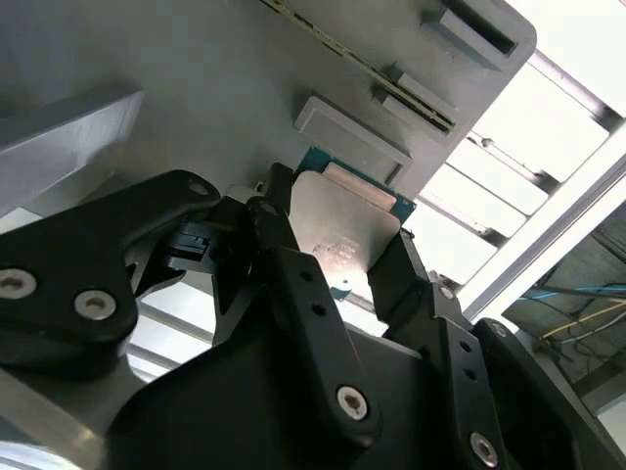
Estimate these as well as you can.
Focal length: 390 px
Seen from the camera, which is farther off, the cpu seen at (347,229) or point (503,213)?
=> point (503,213)
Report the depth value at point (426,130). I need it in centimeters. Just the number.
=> 16.4
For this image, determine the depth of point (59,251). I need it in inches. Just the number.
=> 2.7
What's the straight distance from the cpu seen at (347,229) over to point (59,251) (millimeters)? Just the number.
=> 93
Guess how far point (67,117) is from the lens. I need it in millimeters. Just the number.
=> 133
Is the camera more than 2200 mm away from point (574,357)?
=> no
